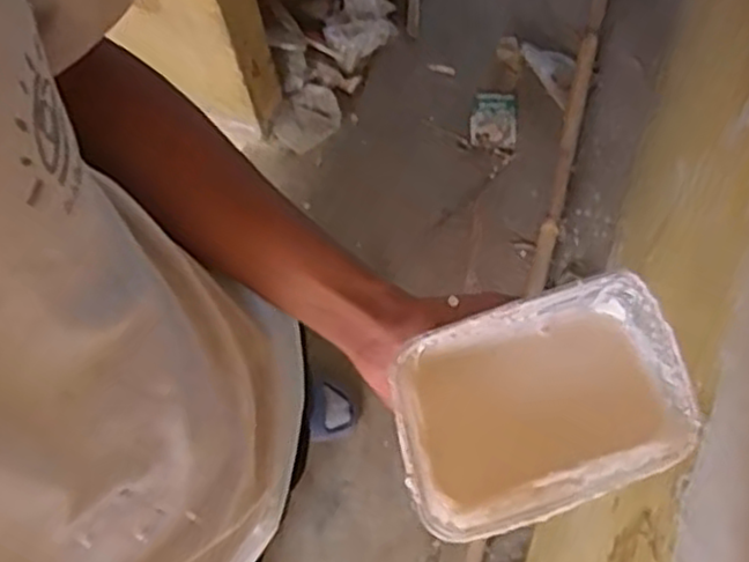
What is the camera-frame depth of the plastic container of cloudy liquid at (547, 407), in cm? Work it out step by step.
Edge pixels: (400, 456), (683, 356)
Real span across the view: about 17.8 cm
Span in the image = sqrt((683 - 400)^2 + (456 - 356)^2) = 300 px
Focal length: about 820 px
Depth = focal length * real span / span in the image = 820 * 17.8 / 300 = 48.7 cm
